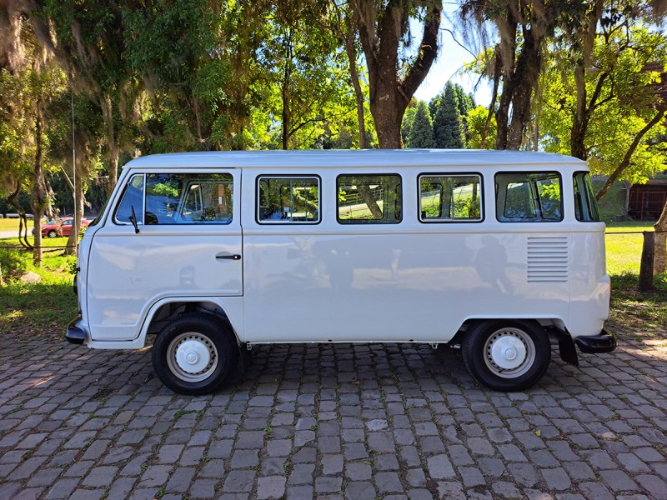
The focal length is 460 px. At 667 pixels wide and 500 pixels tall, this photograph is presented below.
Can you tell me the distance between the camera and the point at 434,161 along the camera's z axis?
4441mm

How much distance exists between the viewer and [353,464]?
3.40 meters

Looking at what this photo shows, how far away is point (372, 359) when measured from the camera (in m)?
5.59

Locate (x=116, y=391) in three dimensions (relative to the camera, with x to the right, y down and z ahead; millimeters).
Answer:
(-2240, 1458, 4766)

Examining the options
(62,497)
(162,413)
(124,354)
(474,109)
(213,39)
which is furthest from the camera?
(474,109)

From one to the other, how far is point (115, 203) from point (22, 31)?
8.90m

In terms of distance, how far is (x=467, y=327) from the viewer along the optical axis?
15.1 feet

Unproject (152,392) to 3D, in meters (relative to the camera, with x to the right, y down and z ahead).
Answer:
(-1.84, 1.46, 4.70)

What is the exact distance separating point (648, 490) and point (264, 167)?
153 inches

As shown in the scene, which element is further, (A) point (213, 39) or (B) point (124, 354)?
(A) point (213, 39)

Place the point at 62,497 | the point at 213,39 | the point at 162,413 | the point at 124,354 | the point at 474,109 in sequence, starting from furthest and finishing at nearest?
the point at 474,109, the point at 213,39, the point at 124,354, the point at 162,413, the point at 62,497

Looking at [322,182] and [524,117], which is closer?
[322,182]

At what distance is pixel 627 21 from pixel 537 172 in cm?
621

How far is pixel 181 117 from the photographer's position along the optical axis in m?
7.98

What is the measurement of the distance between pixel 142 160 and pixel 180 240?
0.89 m

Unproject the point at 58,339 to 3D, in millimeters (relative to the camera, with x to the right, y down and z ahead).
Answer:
(-3972, 1296, 6680)

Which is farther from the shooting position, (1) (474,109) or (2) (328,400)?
(1) (474,109)

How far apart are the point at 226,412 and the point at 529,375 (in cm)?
293

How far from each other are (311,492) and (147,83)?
6.84 meters

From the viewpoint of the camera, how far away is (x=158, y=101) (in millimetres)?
8344

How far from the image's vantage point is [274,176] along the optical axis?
14.6 feet

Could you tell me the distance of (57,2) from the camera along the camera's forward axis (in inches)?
289

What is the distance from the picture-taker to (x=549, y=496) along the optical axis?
120 inches
